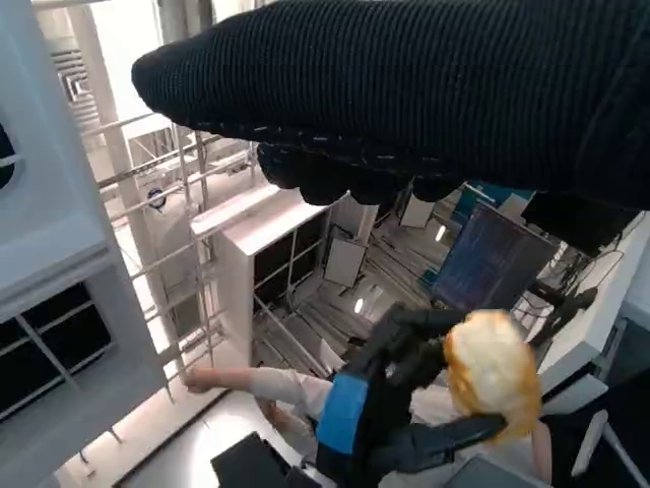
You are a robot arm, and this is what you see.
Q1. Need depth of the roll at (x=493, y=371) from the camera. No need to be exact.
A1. 26 centimeters.

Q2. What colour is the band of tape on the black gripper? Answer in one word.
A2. Blue

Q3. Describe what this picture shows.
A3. A black gripper is holding up a golden-brown and white piece of what looks like bread in a bright workspace with metal racks, a screen and a person's arm, while a large black ribbed shape fills the top of the view.

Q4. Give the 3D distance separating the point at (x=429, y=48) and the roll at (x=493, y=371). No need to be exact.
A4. 23 centimeters.

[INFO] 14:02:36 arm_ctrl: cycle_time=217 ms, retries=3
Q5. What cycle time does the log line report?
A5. The log line reports a cycle time of 217 ms.

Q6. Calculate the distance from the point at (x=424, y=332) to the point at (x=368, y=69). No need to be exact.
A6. 26 centimeters.

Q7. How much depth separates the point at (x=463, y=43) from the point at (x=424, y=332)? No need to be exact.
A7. 23 centimeters.

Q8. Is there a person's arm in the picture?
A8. Yes, there is.

